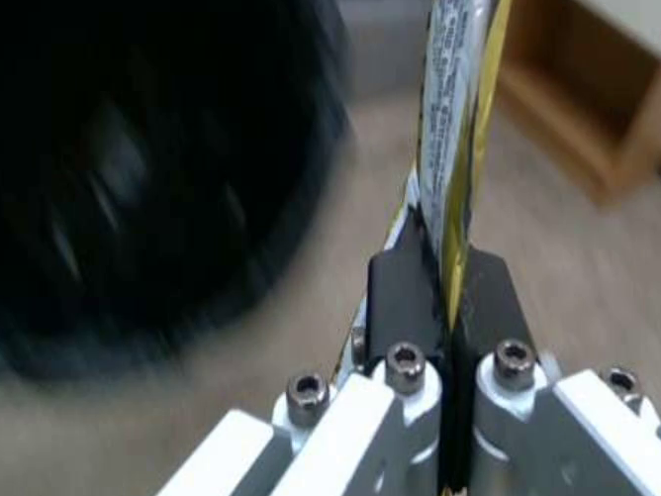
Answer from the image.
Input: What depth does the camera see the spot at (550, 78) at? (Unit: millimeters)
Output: ~1230 millimeters
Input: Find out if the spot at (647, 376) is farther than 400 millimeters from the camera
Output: Yes
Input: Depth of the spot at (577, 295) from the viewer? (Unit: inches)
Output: ~33.1 inches
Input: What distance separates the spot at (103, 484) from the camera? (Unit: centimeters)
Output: ~52.7 centimeters
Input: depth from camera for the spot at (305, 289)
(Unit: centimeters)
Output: ~72.7 centimeters
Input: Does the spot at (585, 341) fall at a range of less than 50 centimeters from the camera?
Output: No
